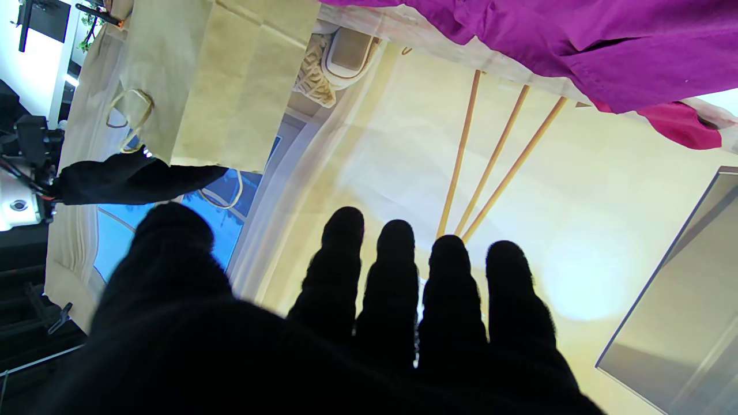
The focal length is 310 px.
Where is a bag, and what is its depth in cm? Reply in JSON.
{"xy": [219, 81], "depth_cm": 30.2}
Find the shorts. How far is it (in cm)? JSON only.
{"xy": [553, 52], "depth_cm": 32.2}
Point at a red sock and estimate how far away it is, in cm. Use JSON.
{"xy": [680, 123], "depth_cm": 36.5}
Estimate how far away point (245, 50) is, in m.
0.31
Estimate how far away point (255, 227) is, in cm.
73.0
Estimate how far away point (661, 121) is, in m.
0.39
